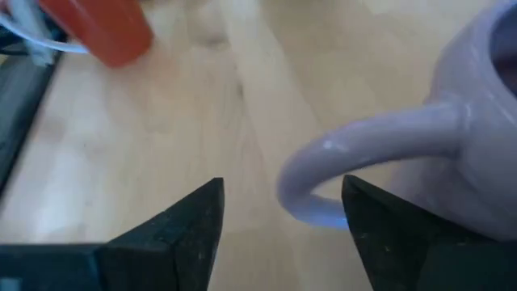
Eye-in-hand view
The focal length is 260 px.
Query: fingertips—the lilac mug at (455, 134) distance?
Result: 6.4 cm.
Query: If the hand keeps moving straight where it points, how far until the fingertips are level with the orange mug at (105, 23)?
Result: 20.0 cm.
Query: On the wrist camera, does the arm need to shift up or down to be pointed dead at the orange mug at (105, 23)?
Result: Up.
